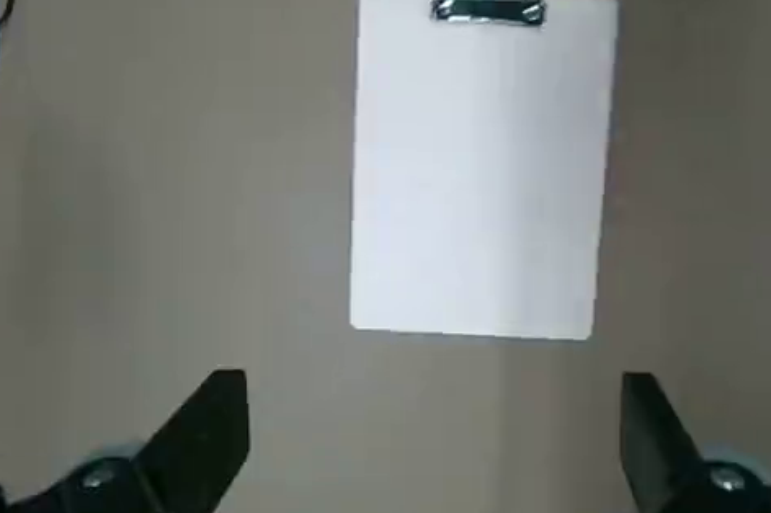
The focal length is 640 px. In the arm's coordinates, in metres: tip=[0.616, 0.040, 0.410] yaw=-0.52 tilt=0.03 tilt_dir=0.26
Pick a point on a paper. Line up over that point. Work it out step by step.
Paper: pixel (481, 118)
Spot straight below the gripper: (458, 187)
Offset right in the picture: about 0.019 m
Offset up in the picture: about 0.061 m
Picture right, in the arm's axes = (cos(yaw), sin(yaw)) = (cos(-0.52), sin(-0.52)) = (0.868, -0.497)
Picture up, in the arm's axes = (-sin(yaw), cos(yaw)) = (0.497, 0.868)
Move = offset right * picture right + offset up * picture up = 0.019 * (0.868, -0.497) + 0.061 * (0.497, 0.868) = (0.047, 0.044) m
Target = tip + move = (0.616, 0.040) + (0.047, 0.044) = (0.663, 0.084) m
Length of the move = sqrt(0.047^2 + 0.044^2) = 0.064 m
Lined up to begin with (within 0.02 m)? 0.064 >= 0.02, so no
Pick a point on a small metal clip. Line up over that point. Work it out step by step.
Small metal clip: pixel (485, 5)
Spot straight below the gripper: (458, 187)
Offset right in the picture: about 0.023 m
Offset up in the picture: about 0.157 m
Picture right, in the arm's axes = (cos(yaw), sin(yaw)) = (cos(-0.52), sin(-0.52)) = (0.868, -0.497)
Picture up, in the arm's axes = (-sin(yaw), cos(yaw)) = (0.497, 0.868)
Move = offset right * picture right + offset up * picture up = 0.023 * (0.868, -0.497) + 0.157 * (0.497, 0.868) = (0.098, 0.125) m
Target = tip + move = (0.616, 0.040) + (0.098, 0.125) = (0.714, 0.165) m
Length of the move = sqrt(0.098^2 + 0.125^2) = 0.159 m
Lined up to begin with (within 0.02 m)? 0.159 >= 0.02, so no
